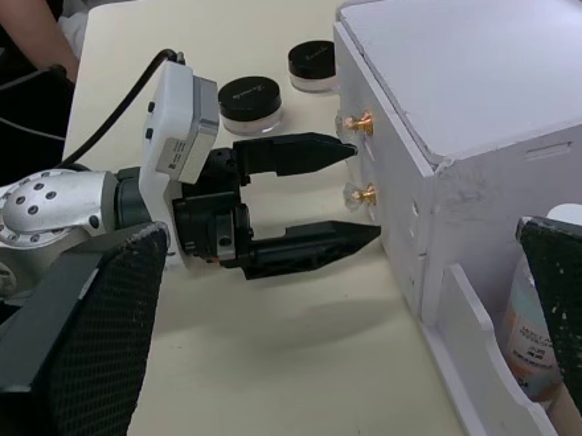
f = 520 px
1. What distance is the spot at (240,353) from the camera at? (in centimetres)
28.4
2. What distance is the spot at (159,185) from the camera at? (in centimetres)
24.8
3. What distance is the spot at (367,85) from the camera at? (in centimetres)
25.8
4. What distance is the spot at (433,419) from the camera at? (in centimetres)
25.1
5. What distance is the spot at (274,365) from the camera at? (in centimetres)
27.8
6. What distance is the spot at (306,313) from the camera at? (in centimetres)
30.0
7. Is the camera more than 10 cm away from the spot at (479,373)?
Yes
